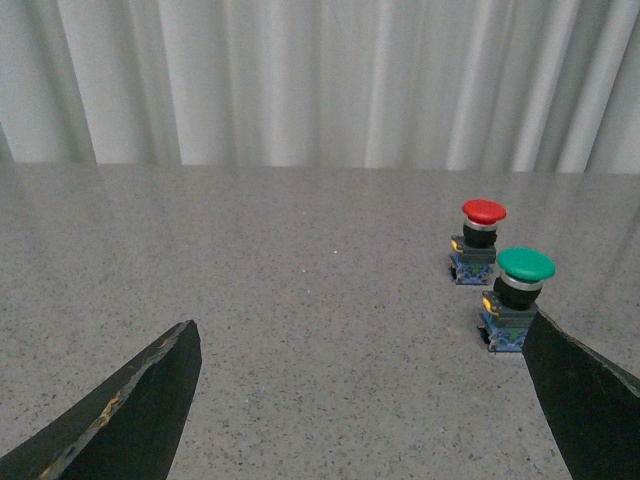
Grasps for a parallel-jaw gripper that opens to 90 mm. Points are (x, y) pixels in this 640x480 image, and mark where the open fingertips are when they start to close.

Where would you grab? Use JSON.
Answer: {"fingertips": [[475, 282], [561, 307]]}

